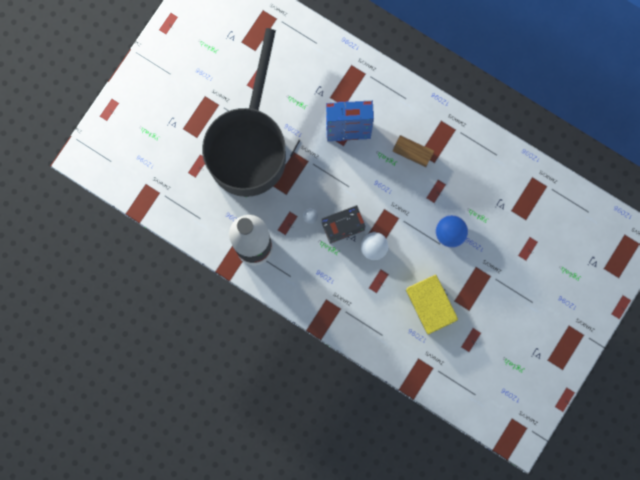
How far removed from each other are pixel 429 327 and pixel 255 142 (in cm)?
53.2

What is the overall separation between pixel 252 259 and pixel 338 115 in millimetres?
332

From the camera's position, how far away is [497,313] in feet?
7.853

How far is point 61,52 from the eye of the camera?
3.199 m

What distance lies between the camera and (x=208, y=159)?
2.425 metres

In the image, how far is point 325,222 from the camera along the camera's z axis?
235.5 cm

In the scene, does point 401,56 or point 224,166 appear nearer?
point 224,166

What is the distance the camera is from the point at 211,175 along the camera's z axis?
2.352 m

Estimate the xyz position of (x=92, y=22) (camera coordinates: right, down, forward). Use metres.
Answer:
(-0.630, -0.602, 3.210)

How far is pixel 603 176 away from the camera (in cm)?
314.5

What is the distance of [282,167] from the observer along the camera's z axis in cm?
237.1

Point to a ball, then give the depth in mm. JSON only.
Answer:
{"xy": [374, 246], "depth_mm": 2357}

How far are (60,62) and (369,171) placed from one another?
1169 millimetres

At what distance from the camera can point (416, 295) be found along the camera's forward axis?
235.9 centimetres

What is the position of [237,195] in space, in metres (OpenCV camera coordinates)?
(-0.172, -0.093, 2.423)

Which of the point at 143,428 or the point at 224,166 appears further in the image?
the point at 143,428

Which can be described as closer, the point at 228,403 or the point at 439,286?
the point at 439,286

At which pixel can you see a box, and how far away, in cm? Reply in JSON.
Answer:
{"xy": [349, 120], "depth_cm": 227.2}

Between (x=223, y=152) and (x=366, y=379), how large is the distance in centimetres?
90.2
